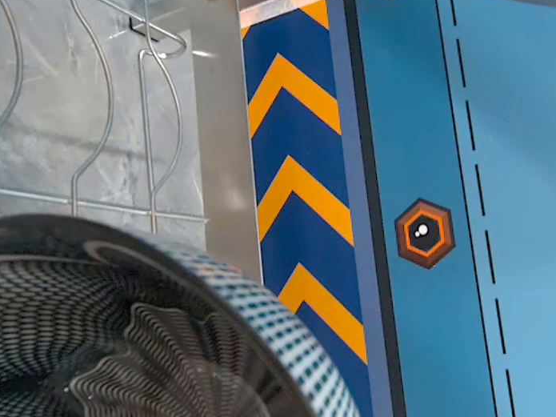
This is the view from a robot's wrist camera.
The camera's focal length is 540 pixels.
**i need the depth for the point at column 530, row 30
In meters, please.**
0.351 m

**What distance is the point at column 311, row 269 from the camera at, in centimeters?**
42.6 cm

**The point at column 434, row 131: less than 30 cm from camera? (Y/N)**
N

